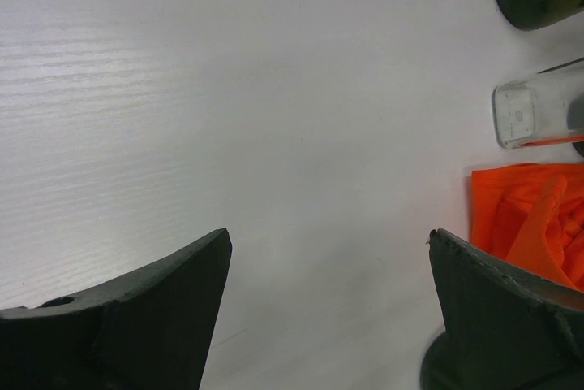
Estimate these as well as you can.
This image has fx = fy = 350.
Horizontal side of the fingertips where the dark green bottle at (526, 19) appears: right
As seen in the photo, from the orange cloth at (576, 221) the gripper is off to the left.
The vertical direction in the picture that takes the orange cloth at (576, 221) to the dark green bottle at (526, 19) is up.
